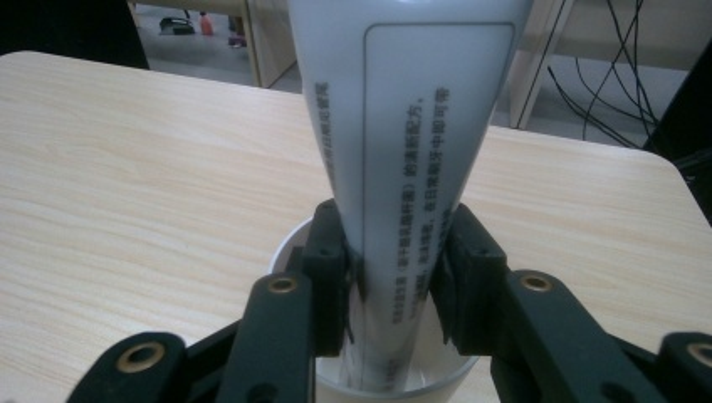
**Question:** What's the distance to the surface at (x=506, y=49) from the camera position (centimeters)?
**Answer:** 5.3 cm

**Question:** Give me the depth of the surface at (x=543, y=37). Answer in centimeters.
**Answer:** 131.7 cm

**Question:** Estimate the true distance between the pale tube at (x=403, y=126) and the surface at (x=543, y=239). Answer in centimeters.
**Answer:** 24.5 cm

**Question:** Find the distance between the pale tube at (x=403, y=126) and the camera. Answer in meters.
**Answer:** 0.057 m

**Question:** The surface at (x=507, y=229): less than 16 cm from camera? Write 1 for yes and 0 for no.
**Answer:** 0

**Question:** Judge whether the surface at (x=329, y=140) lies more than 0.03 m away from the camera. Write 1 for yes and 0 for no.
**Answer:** 1

